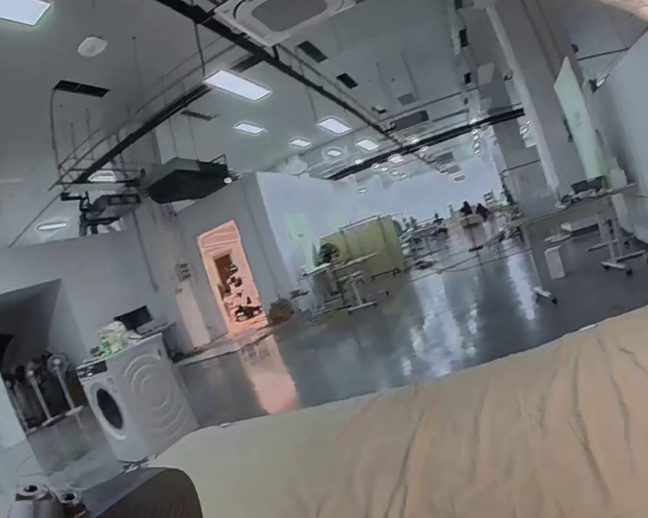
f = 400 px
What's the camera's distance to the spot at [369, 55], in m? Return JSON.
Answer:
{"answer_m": 7.884}
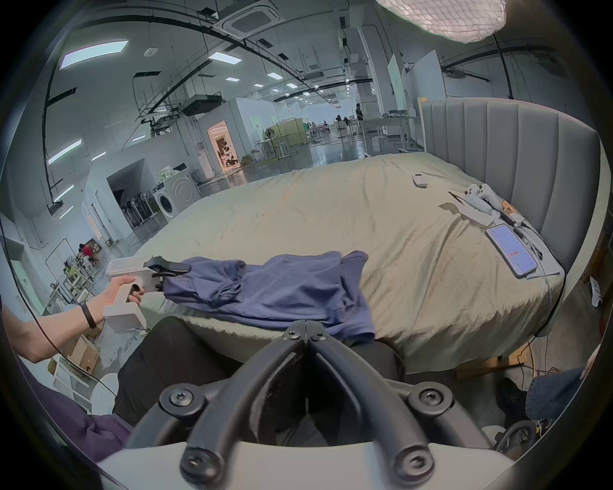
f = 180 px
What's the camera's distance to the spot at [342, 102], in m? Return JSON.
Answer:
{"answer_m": 5.544}
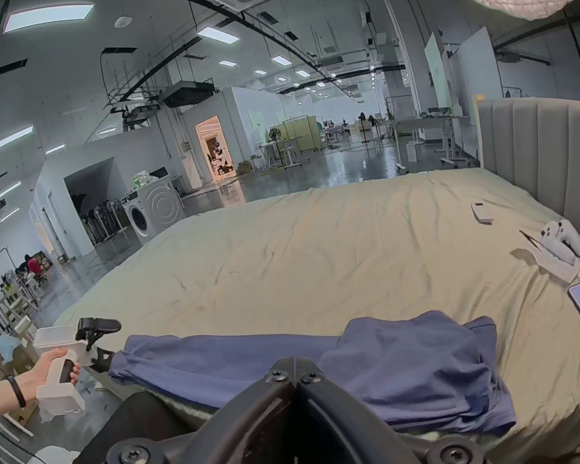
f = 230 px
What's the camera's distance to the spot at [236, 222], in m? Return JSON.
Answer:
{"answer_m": 1.080}
